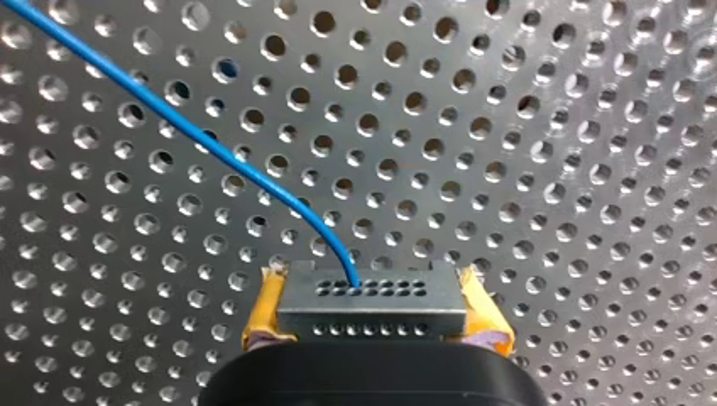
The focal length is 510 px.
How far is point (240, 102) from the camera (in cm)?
19.4
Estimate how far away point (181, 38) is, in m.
0.184
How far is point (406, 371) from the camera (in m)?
0.082
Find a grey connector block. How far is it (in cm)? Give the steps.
Location: (405, 307)
Edge pixels: (281, 301), (462, 301)
Apparent size = 462 - 281 = 181 px
Actual size ≈ 3.9 cm
Distance = focal length × actual size / apparent size = 510 × 3.9 / 181 = 11.0 cm
